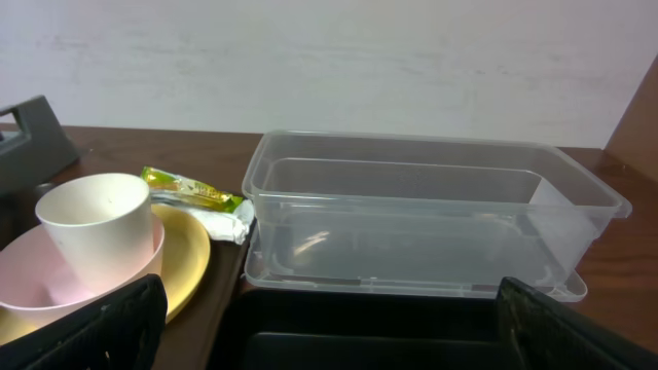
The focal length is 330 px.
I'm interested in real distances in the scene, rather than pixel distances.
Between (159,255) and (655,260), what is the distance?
0.509m

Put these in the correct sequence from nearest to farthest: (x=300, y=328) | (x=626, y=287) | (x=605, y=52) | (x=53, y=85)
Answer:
1. (x=300, y=328)
2. (x=626, y=287)
3. (x=605, y=52)
4. (x=53, y=85)

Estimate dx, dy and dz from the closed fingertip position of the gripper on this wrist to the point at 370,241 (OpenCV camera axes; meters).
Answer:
(0.039, 0.015, 0.197)

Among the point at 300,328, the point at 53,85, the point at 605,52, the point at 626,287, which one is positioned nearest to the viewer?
the point at 300,328

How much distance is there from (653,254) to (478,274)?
23.6cm

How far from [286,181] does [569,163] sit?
28.9 centimetres

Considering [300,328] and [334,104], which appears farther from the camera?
[334,104]

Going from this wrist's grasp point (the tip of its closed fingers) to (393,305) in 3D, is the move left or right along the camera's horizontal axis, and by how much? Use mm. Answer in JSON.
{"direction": "right", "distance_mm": 56}

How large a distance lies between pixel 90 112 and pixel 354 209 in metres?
0.572

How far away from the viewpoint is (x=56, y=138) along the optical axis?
0.463 m

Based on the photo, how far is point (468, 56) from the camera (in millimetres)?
542

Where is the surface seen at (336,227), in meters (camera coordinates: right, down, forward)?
(0.009, 0.037, 0.284)

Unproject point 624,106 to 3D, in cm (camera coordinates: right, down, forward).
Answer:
(52.5, -13.6, 58.1)

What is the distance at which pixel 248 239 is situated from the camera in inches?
13.17

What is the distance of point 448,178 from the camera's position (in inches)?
14.91

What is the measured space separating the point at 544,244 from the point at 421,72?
1.169 ft

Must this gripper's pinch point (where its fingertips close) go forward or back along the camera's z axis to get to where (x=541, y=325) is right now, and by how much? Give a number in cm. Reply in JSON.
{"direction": "back", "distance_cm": 2.3}

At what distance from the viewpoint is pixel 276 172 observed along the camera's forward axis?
1.187 feet

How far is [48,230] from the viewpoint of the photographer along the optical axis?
0.770 ft

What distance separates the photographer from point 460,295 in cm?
29.1

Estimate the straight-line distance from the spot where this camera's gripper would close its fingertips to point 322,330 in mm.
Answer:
201

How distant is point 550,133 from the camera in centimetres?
60.8

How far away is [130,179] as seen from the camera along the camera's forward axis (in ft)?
0.927

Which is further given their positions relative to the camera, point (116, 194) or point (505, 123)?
point (505, 123)

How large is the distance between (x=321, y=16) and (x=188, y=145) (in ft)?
0.982

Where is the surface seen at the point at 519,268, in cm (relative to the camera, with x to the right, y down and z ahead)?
(18.1, 8.0, 31.0)

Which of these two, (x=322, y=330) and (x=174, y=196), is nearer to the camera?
(x=322, y=330)
